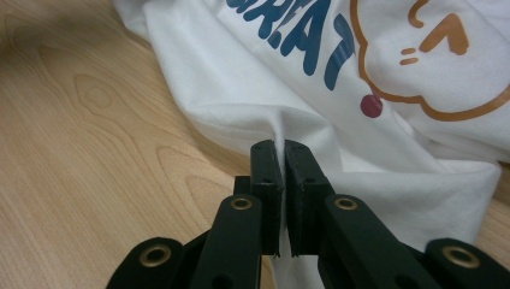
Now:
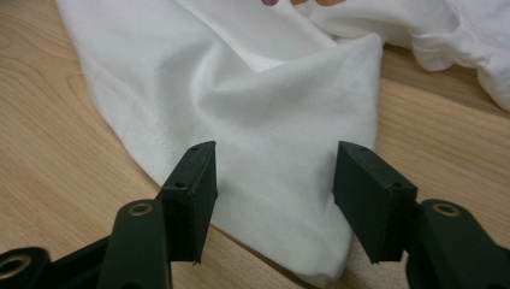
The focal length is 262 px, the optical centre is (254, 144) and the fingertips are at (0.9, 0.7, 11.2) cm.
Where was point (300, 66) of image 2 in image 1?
[401, 182]
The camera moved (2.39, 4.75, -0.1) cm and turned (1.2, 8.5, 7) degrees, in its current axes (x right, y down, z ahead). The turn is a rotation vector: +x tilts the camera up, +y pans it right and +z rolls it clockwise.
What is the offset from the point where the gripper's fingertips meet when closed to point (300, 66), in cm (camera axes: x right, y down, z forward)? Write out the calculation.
Same point in image 1: (401, 182)
Lens distortion: small
Without the rotation = (401, 182) rotated by (-1.2, -8.5, -7) degrees = (357, 170)
Parallax in y = 170 - 66 = 104 px
Pixels from centre = 170 - 144 = 26 px
Depth = (focal length * move down - pixels from centre * move ahead) / parallax = (262 * 4.75 - 26 * (-0.1)) / 104 = (1244.5 - (-2.6)) / 104 = 1247.1 / 104 = 12.0 cm
Right of the camera = (x - centre x) * depth / focal length = (300 - 254) * 12.0 / 262 = 2.1 cm
Down from the camera = (y - centre y) * depth / focal length = (66 - 144) * 12.0 / 262 = -3.6 cm
Offset = (right, down, depth) - fingertips = (2.1, -3.6, 12.0) - (0.9, 0.7, 11.2) = (1.2, -4.3, 0.8) cm
Would the fingertips close on that exact spot? no
